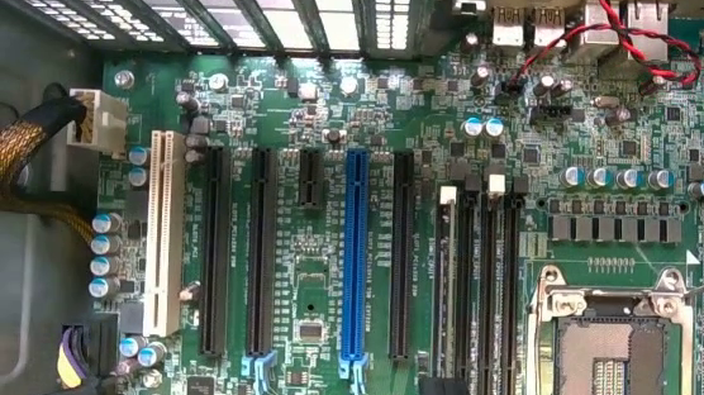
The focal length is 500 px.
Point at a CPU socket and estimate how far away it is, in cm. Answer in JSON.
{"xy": [613, 374], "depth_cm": 22.5}
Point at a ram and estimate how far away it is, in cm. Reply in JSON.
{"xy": [445, 276], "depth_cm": 22.3}
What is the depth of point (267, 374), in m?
0.21
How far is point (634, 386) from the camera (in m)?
0.22
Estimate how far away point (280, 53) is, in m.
0.22
